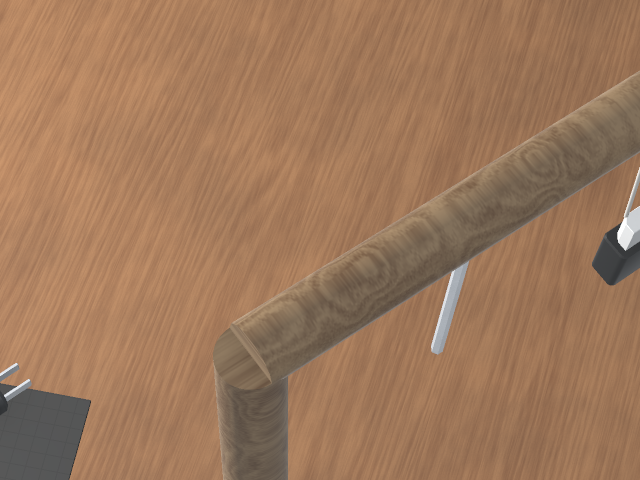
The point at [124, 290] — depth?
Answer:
I'd estimate 42 in.
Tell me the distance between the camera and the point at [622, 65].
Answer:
Looks like 46 in.
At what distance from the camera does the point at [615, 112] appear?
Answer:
I'd say 24 in.
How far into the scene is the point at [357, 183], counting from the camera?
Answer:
44 in from the camera.
